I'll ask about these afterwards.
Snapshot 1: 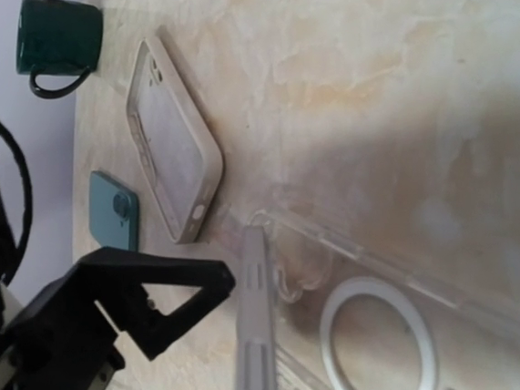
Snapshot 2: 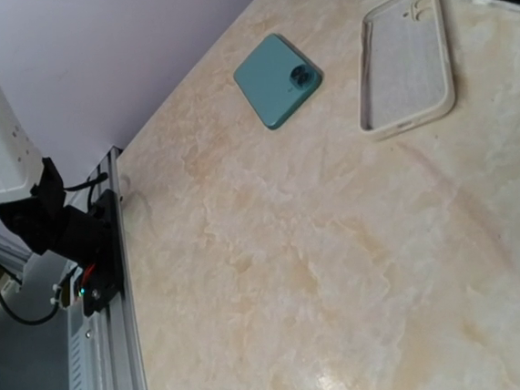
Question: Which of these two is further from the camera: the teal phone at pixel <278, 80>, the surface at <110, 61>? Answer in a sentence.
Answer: Between the teal phone at pixel <278, 80> and the surface at <110, 61>, the one lying at greater depth is the surface at <110, 61>.

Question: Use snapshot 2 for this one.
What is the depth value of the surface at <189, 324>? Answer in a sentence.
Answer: Relative to the camera, the surface at <189, 324> sits at a depth of 15.5 inches.

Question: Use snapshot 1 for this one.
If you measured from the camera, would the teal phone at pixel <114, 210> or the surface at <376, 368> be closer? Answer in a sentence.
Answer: Between the teal phone at pixel <114, 210> and the surface at <376, 368>, the one more in the foreground is the surface at <376, 368>.

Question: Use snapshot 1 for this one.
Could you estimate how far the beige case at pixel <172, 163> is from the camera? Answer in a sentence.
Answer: Along the camera's viewing axis, the beige case at pixel <172, 163> is 12.0 inches out.

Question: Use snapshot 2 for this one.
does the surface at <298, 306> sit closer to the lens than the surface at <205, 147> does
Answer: yep

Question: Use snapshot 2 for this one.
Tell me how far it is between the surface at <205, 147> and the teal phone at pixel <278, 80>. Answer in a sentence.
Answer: distance from the surface at <205, 147> to the teal phone at pixel <278, 80> is roughly 4.6 inches

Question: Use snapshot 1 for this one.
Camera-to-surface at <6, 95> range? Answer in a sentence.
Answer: Relative to the camera, the surface at <6, 95> sits at a depth of 23.1 inches.

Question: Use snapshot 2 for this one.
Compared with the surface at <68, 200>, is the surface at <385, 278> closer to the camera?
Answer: yep

